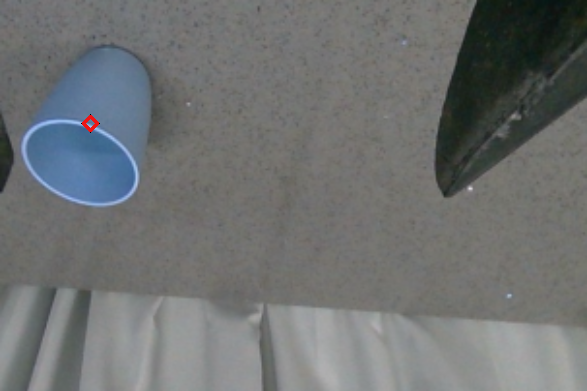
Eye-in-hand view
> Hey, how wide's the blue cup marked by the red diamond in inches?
2.9 in
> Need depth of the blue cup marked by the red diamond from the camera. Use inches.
12.3 in
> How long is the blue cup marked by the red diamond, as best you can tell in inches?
4.6 in
